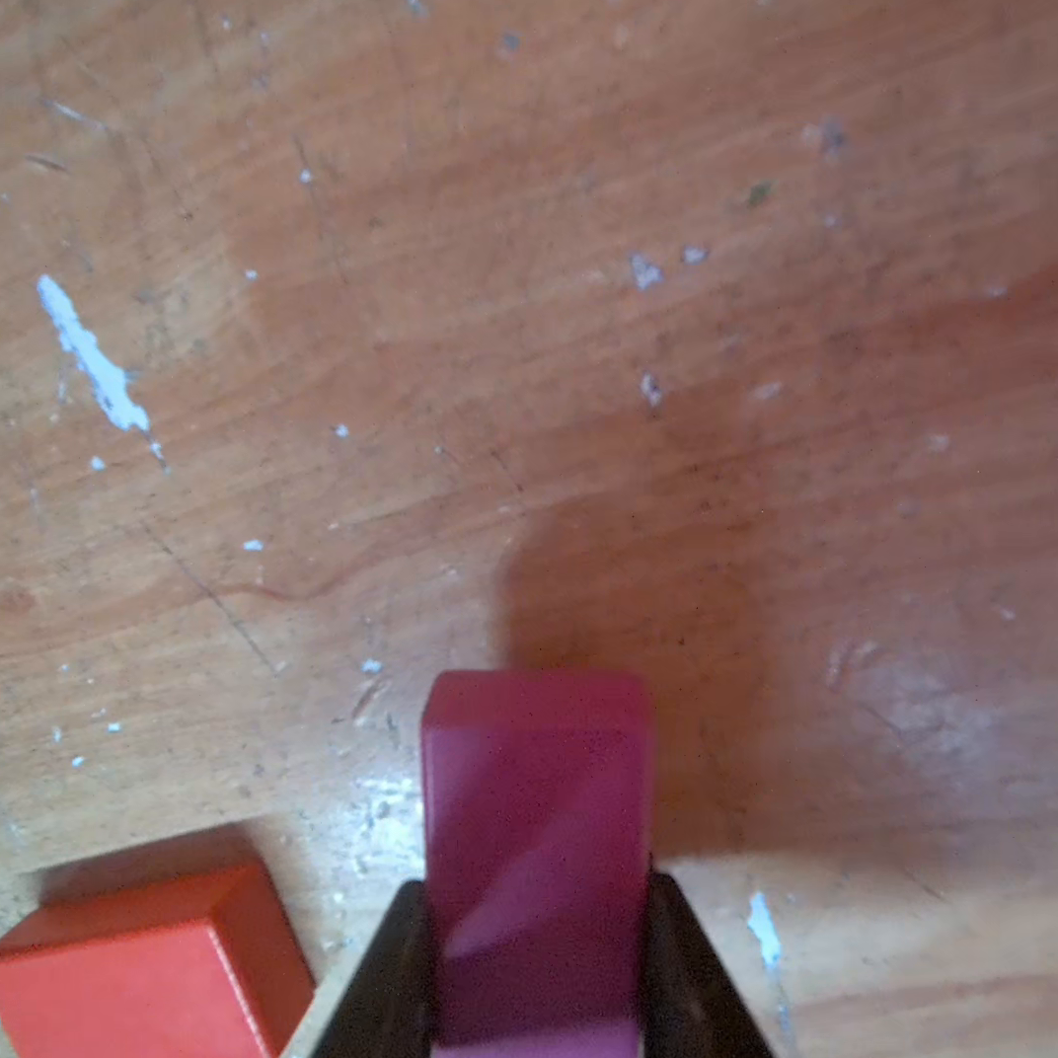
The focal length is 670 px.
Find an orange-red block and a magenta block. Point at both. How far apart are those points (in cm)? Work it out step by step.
Orange-red block: pixel (142, 971), depth ≈ 11.6 cm
Magenta block: pixel (535, 766), depth ≈ 8.1 cm
Gap in the image plane ≈ 8.2 cm
Depth gap = 11.6 - 8.1 = 3.5 cm
Total distance = √(gap in the image plane² + depth gap²) = √(8.2² + 3.5²) = 8.9 cm
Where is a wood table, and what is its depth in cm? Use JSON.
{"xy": [1047, 366], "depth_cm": 8.3}
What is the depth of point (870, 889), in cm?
10.1
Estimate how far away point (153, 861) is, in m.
0.131
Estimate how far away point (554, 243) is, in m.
0.093
